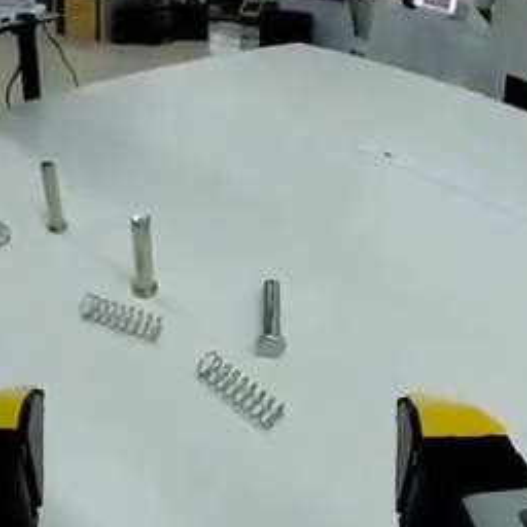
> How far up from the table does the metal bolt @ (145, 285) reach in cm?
6 cm
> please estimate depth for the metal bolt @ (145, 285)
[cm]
28 cm
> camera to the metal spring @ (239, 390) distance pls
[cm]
22 cm
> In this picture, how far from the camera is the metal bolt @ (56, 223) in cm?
34 cm
